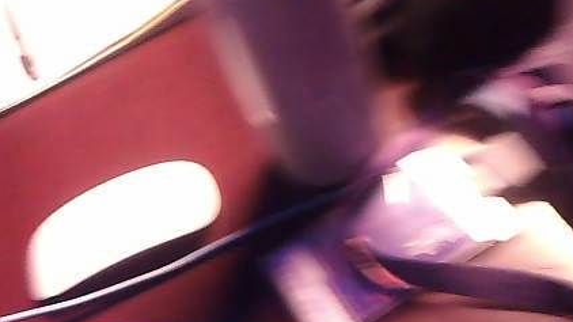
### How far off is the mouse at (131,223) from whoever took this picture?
The mouse at (131,223) sits about 34.3 cm away.

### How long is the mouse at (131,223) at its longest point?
I'd guess 12.6 cm.

